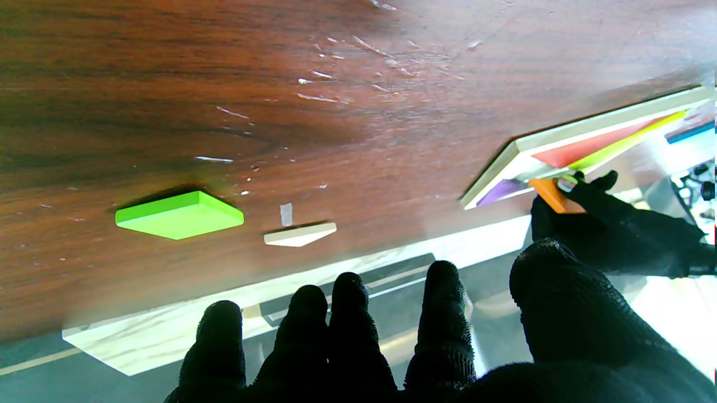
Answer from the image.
<question>How far is the spot at pixel (396,286) from where the picture was taken (cm)? No need to be exact. Just the number.</question>
<answer>65</answer>
<question>Given the spot at pixel (455,31) and the spot at pixel (389,251), return the one farther from the camera.</question>
<answer>spot at pixel (389,251)</answer>
<question>Check the photo: how much farther is the spot at pixel (209,208) than the spot at pixel (103,32) (cm)? No need to be exact. Just the number.</question>
<answer>9</answer>
<question>Please estimate how far the spot at pixel (455,31) lies from the spot at pixel (209,208). Give it in cm. No need to be exact. Just the number.</question>
<answer>15</answer>
<question>Distance of the spot at pixel (232,116) relative to the spot at pixel (396,286) (cm)? No need to be exact. Just the number.</question>
<answer>58</answer>
<question>Range to the spot at pixel (232,116) (cm)? No need to be exact. Just the number.</question>
<answer>12</answer>
